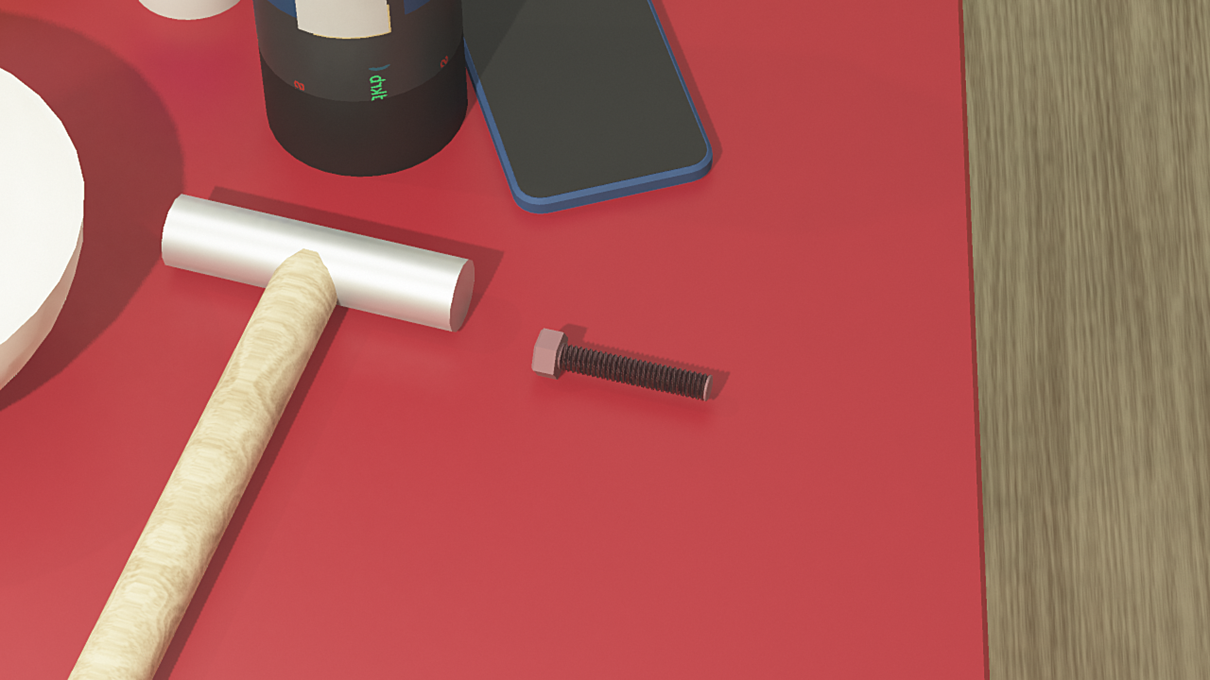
Guess how far the hammer located at (251,394) is from the lens. [meters] About 1.43 m.
What's the depth to the spot at (859,630)? [meters] About 1.39 m.
For this image, determine the depth of the spot at (300,369). [meters] About 1.45 m.
what depth is the bolt located at (614,367) at
[meters] About 1.45 m.
If I'm looking through this camera, how far away is the spot at (430,258)? [meters] About 1.47 m.
How far is the spot at (198,559) from where the picture was taken? [meters] About 1.39 m.
Tell me how far into the scene the spot at (423,479) sits, measured from the camera. [meters] About 1.44 m.
Need depth of the spot at (13,555) from the camera. [meters] About 1.42 m.
